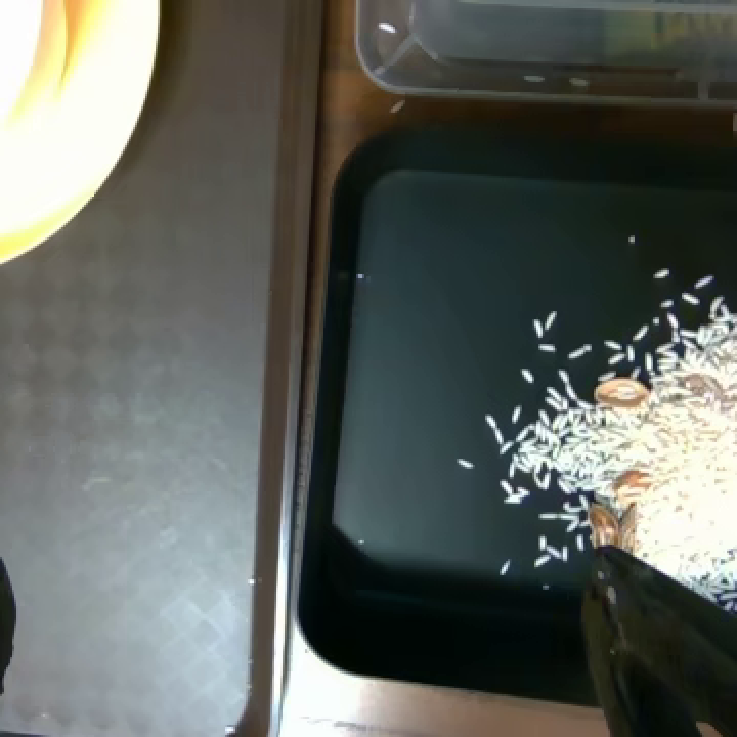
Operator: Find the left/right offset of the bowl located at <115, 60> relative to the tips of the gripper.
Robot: 6.1 cm left
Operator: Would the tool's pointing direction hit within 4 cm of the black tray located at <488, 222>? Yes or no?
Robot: No
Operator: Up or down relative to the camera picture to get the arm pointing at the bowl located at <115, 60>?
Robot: Up
